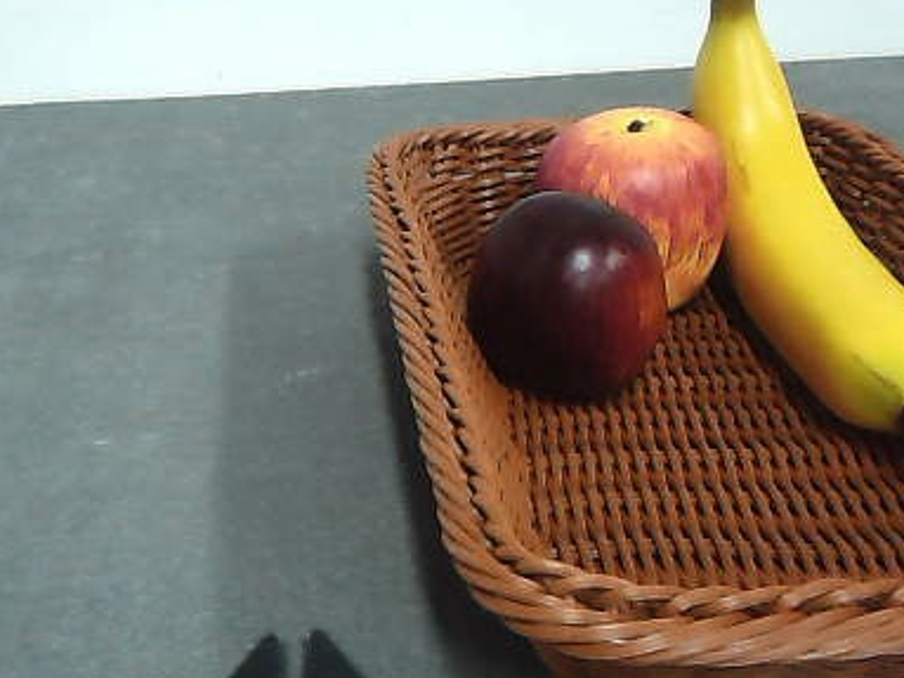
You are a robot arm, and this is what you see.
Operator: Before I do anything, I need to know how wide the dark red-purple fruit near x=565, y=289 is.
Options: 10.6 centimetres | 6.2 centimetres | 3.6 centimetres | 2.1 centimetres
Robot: 6.2 centimetres
